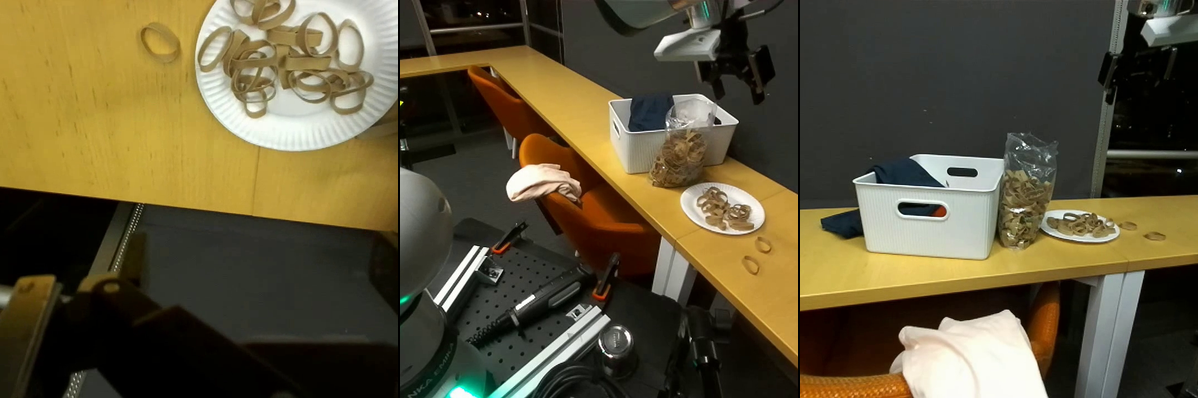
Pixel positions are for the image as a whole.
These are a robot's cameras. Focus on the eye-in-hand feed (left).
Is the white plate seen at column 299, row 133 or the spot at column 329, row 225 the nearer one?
the white plate seen at column 299, row 133
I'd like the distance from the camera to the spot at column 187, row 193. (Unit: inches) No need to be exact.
26 in
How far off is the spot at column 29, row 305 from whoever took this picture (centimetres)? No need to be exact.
10 cm
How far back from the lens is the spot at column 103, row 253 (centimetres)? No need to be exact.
63 cm
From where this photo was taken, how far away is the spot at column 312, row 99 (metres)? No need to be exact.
0.49 m
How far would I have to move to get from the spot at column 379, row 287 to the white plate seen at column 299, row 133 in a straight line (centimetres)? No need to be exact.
38 cm
